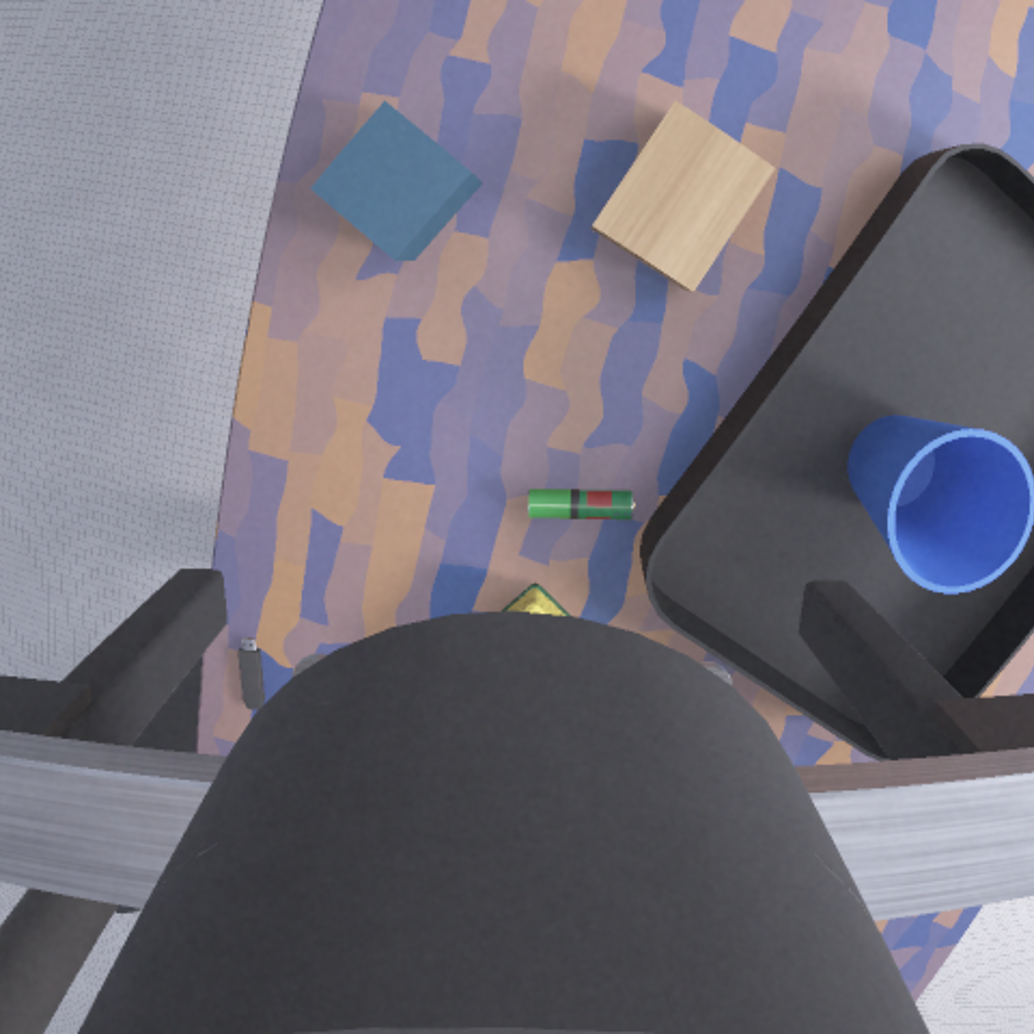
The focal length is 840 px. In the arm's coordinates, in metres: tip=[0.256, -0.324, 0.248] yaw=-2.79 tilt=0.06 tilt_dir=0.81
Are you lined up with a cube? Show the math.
Cube: pixel (395, 184)
Spot straight below the gripper: (548, 384)
Offset right in the picture ≈ -0.064 m
Offset up in the picture ≈ 0.092 m
Picture right, in the arm's axes = (cos(yaw), sin(yaw)) = (cos(-2.79), sin(-2.79)) = (-0.939, -0.344)
Picture up, in the arm's axes = (-sin(yaw), cos(yaw)) = (0.344, -0.939)
Move = offset right × picture right + offset up × picture up = -0.064 × (-0.939, -0.344) + 0.092 × (0.344, -0.939) = (0.092, -0.064) m
Goal = tip + move = (0.256, -0.324) + (0.092, -0.064) = (0.348, -0.388) m
Distance to move = √(0.092² + (-0.064)²) = 0.112 m
Lined up (within 0.02 m)? 0.112 ≥ 0.02, so no
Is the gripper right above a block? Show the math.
Block: pixel (683, 197)
Spot straight below the gripper: (548, 384)
Offset right in the picture ≈ 0.057 m
Offset up in the picture ≈ 0.090 m
Picture right, in the arm's axes = (cos(yaw), sin(yaw)) = (cos(-2.79), sin(-2.79)) = (-0.939, -0.344)
Picture up, in the arm's axes = (-sin(yaw), cos(yaw)) = (0.344, -0.939)
Move = offset right × picture right + offset up × picture up = 0.057 × (-0.939, -0.344) + 0.090 × (0.344, -0.939) = (-0.023, -0.104) m
Goal = tip + move = (0.256, -0.324) + (-0.023, -0.104) = (0.233, -0.428) m
Distance to move = √((-0.023)² + (-0.104)²) = 0.107 m
Lined up (within 0.02 m)? 0.107 ≥ 0.02, so no
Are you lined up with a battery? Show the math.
Battery: pixel (580, 505)
Spot straight below the gripper: (548, 384)
Offset right in the picture ≈ 0.017 m
Offset up in the picture ≈ -0.055 m
Picture right, in the arm's axes = (cos(yaw), sin(yaw)) = (cos(-2.79), sin(-2.79)) = (-0.939, -0.344)
Picture up, in the arm's axes = (-sin(yaw), cos(yaw)) = (0.344, -0.939)
Move = offset right × picture right + offset up × picture up = 0.017 × (-0.939, -0.344) + (-0.055) × (0.344, -0.939) = (-0.035, 0.046) m
Goal = tip + move = (0.256, -0.324) + (-0.035, 0.046) = (0.221, -0.278) m
Distance to move = √((-0.035)² + 0.046²) = 0.058 m
Lined up (within 0.02 m)? 0.058 ≥ 0.02, so no
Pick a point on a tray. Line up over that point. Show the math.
Tray: pixel (942, 347)
Spot straight below the gripper: (548, 384)
Offset right in the picture ≈ 0.196 m
Offset up in the picture ≈ 0.030 m
Picture right, in the arm's axes = (cos(yaw), sin(yaw)) = (cos(-2.79), sin(-2.79)) = (-0.939, -0.344)
Picture up, in the arm's axes = (-sin(yaw), cos(yaw)) = (0.344, -0.939)
Move = offset right × picture right + offset up × picture up = 0.196 × (-0.939, -0.344) + 0.030 × (0.344, -0.939) = (-0.174, -0.096) m
Goal = tip + move = (0.256, -0.324) + (-0.174, -0.096) = (0.082, -0.420) m
Distance to move = √((-0.174)² + (-0.096)²) = 0.199 m
Lined up before the move (within 0.02 m)? 0.199 ≥ 0.02, so no
